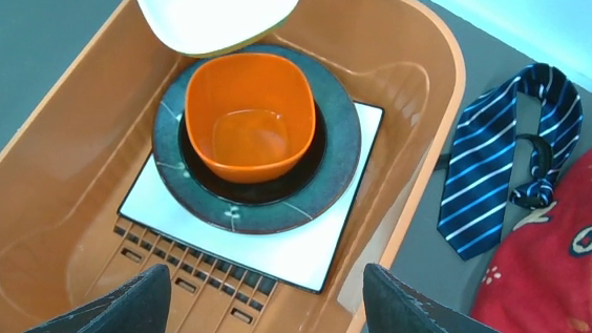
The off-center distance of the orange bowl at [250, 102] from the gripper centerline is 23 millimetres to the left.
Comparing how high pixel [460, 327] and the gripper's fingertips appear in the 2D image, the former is lower.
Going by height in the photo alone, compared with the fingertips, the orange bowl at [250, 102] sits higher.
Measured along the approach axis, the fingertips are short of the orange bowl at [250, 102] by 283 millimetres.
